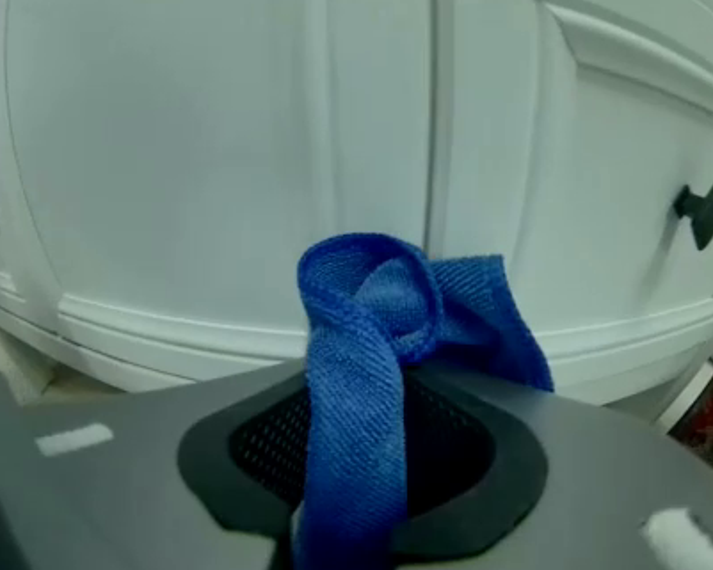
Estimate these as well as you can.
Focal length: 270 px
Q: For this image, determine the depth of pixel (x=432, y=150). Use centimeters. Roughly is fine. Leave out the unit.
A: 8
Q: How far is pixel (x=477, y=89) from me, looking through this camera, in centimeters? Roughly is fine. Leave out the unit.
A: 6
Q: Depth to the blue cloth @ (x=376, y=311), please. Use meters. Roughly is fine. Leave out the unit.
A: 0.10
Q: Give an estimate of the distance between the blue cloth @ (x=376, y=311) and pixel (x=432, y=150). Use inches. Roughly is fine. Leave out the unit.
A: 2
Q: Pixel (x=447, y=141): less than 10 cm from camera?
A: Yes
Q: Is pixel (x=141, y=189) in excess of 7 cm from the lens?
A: Yes
